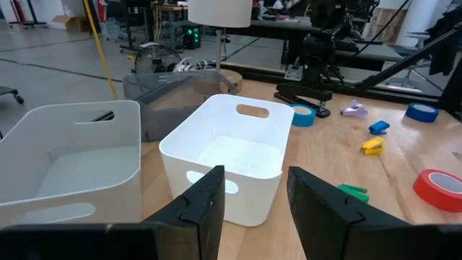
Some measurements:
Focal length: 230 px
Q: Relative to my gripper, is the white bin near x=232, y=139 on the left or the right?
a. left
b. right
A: a
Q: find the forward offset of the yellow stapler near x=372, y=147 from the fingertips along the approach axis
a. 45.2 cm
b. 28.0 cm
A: b
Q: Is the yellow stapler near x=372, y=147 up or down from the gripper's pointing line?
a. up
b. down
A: b
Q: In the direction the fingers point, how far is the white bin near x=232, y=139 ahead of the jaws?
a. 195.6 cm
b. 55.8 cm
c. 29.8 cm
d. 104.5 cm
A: c
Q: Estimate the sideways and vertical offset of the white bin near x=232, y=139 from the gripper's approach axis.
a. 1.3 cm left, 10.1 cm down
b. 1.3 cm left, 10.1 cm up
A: a
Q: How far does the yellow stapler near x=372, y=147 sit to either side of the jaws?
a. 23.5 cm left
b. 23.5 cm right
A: b
